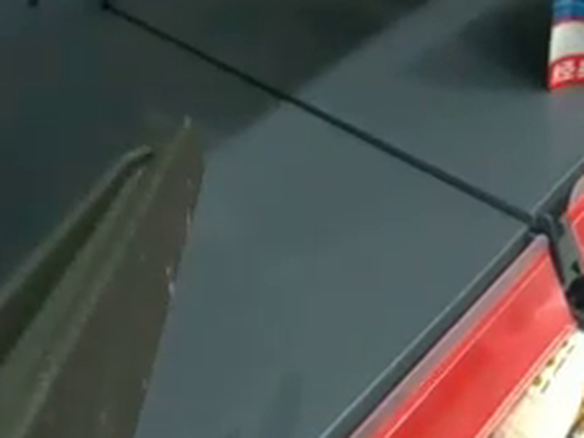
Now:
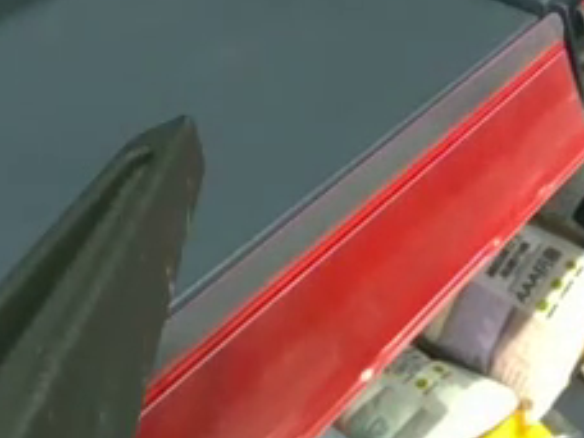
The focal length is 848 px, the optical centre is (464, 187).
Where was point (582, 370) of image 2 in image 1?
[574, 437]
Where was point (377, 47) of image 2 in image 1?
[399, 262]
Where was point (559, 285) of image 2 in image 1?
[553, 362]
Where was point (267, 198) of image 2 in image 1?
[320, 412]
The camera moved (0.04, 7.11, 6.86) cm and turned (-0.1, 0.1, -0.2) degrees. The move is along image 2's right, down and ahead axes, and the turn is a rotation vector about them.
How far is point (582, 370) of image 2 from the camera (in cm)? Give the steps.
Same point in image 1: (574, 437)
Lens distortion: small
Corrected for the turn = (574, 437) rotated by (0.1, -0.1, 0.2) degrees = (572, 436)
Disparity in y = 436 - 370 = 66 px
Pixels from centre = 436 - 187 = 249 px
Depth = (focal length * move down - pixels from centre * move ahead) / disparity = (848 * 7.11 - 249 * 6.86) / 66 = (6029.28 - 1708.14) / 66 = 4321.14 / 66 = 65.5 cm
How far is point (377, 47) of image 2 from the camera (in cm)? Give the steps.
Same point in image 1: (399, 262)
Lens distortion: small
Corrected for the turn = (399, 262) rotated by (0.1, -0.1, 0.2) degrees = (397, 260)
Disparity in y = 260 - 47 = 213 px
Pixels from centre = 260 - 187 = 73 px
Depth = (focal length * move down - pixels from centre * move ahead) / disparity = (848 * 7.11 - 73 * 6.86) / 213 = (6029.28 - 500.78) / 213 = 5528.5 / 213 = 26.0 cm
